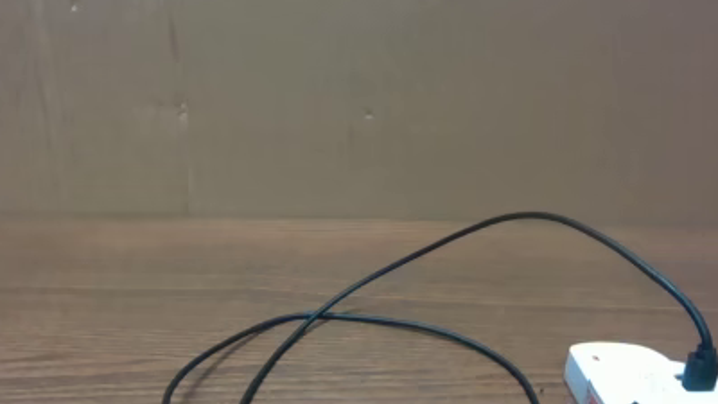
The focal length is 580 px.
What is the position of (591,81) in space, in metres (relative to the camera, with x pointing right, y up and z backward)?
(0.220, 0.114, -0.590)

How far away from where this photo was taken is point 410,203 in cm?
63.7

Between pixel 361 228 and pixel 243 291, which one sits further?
pixel 361 228

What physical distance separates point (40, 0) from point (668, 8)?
23.38 inches

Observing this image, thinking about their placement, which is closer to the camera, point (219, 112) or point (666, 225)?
point (219, 112)

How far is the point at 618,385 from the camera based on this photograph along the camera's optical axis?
1.028 ft

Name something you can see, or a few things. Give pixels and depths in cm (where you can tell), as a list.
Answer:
- power strip (645, 390): 30.7 cm
- cable (358, 324)

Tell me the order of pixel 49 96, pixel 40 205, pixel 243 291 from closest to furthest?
1. pixel 243 291
2. pixel 49 96
3. pixel 40 205

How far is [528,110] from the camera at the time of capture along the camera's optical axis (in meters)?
0.601

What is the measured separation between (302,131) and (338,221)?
104 mm

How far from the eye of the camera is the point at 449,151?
0.616 meters

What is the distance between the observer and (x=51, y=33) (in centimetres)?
57.0

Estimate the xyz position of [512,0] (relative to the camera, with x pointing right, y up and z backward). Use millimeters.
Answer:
(138, 183, -562)

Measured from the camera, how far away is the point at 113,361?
1.304 feet

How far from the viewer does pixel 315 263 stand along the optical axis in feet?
1.785

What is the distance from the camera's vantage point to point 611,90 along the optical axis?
0.594 m

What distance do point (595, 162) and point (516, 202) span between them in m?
0.085

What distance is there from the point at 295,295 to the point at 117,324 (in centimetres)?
14.7
